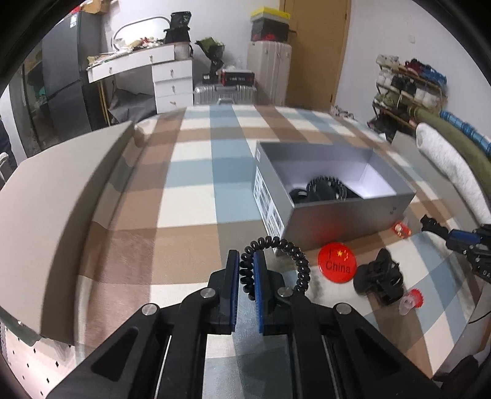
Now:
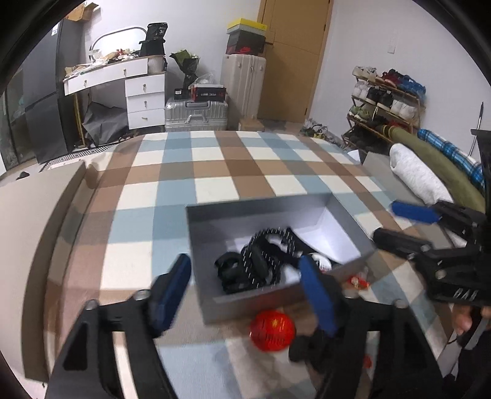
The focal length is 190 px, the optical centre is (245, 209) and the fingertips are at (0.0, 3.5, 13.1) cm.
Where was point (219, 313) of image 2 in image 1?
[296, 227]
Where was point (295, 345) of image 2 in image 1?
[358, 275]
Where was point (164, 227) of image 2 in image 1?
[223, 174]
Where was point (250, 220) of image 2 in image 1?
[308, 167]
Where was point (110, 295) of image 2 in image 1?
[169, 233]
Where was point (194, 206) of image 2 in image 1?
[265, 143]
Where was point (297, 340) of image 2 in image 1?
[359, 271]
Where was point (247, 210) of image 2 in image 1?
[306, 156]
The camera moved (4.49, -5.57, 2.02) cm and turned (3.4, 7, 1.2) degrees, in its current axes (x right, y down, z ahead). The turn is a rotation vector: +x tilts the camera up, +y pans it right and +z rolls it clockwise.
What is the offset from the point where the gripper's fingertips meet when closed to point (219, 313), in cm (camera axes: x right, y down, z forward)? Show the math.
Match in image 1: (296, 227)
Lens distortion: too large to triangulate
Depth by eye ≈ 12.9 cm
Right of the camera ≈ -2.0 cm
Down from the camera ≈ 7.9 cm
Offset = (right, down, depth) − fingertips = (-2.0, 7.9, 12.9) − (0.0, 3.5, 13.1) = (-2.0, 4.4, -0.2) cm
Between the fingers? no
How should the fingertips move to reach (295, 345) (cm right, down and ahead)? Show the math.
Match in image 1: (358, 275)
Lens distortion: too large to triangulate
Depth by eye ≈ 13.7 cm
Right of the camera ≈ 4.6 cm
Down from the camera ≈ 12.4 cm
Offset = (right, down, depth) − fingertips = (4.6, 12.4, 13.7) − (0.0, 3.5, 13.1) = (4.6, 8.9, 0.6) cm
Between the fingers? no
